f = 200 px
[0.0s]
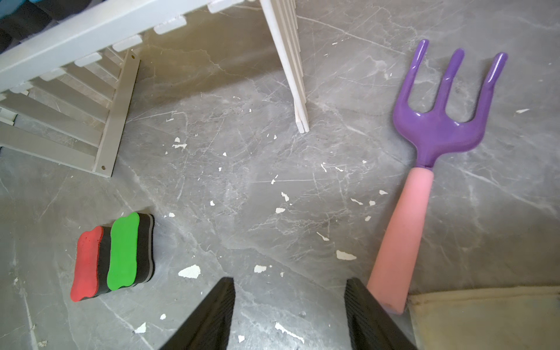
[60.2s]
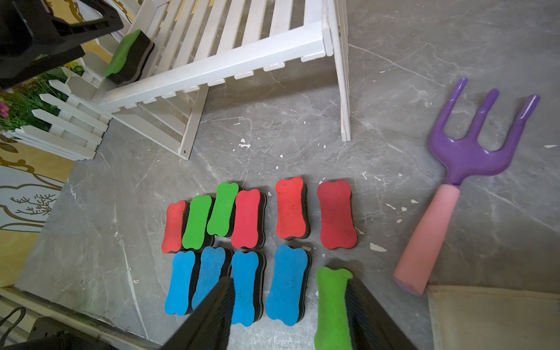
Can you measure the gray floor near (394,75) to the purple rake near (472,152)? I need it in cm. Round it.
14 centimetres
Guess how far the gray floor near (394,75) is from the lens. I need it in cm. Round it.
28 centimetres
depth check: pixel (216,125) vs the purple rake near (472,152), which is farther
pixel (216,125)
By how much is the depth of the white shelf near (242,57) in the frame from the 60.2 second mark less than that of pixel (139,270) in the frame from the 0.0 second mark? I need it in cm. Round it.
3 centimetres
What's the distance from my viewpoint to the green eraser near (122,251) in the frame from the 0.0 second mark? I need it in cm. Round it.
21 centimetres
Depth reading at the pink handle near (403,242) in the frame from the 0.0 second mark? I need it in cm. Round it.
15 centimetres
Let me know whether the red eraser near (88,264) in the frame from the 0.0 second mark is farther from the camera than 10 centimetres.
yes
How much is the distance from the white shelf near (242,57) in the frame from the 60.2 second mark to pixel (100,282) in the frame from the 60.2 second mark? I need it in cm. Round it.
41 centimetres
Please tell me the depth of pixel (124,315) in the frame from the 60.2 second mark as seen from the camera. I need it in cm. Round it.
29 centimetres
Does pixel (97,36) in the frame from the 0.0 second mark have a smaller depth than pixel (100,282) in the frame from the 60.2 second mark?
yes
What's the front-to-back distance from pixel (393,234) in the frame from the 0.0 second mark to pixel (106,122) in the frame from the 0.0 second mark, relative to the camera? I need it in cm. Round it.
13 centimetres
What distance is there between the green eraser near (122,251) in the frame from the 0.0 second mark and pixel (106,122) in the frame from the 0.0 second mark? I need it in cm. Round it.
19 centimetres
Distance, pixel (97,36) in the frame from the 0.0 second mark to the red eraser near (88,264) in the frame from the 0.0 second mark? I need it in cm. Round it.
23 centimetres
